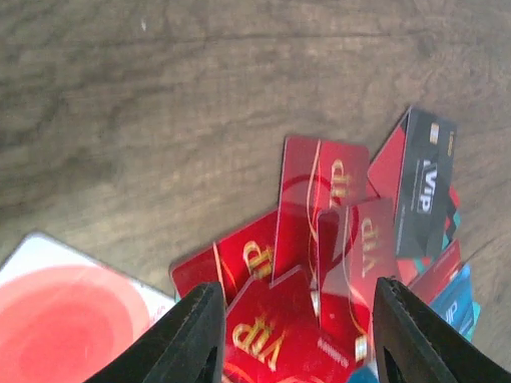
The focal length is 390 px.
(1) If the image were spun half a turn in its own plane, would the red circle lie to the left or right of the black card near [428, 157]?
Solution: right
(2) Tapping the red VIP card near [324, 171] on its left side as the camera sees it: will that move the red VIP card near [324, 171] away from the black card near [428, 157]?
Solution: no
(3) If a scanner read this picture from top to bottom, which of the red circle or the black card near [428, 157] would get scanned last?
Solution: the red circle
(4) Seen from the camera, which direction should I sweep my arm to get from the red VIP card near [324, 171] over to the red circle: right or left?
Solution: left
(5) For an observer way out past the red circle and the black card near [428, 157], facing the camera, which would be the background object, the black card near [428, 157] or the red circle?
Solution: the red circle
